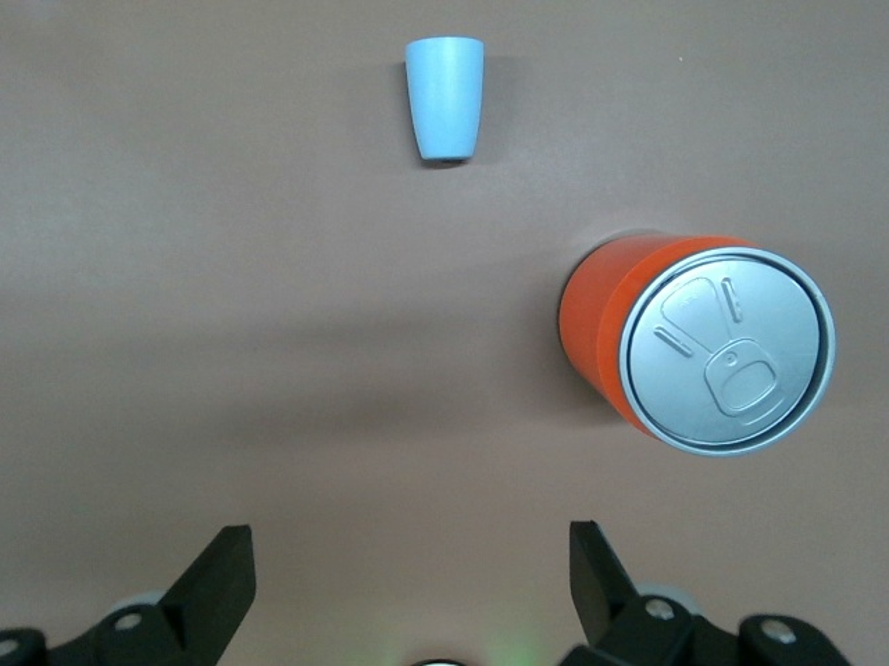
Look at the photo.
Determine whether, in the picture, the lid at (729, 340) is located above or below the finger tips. above
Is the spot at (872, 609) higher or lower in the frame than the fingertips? lower
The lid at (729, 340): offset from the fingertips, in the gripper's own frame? right by 22.9 centimeters / up by 2.7 centimeters / forward by 24.8 centimeters
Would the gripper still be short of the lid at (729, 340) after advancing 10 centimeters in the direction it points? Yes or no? yes
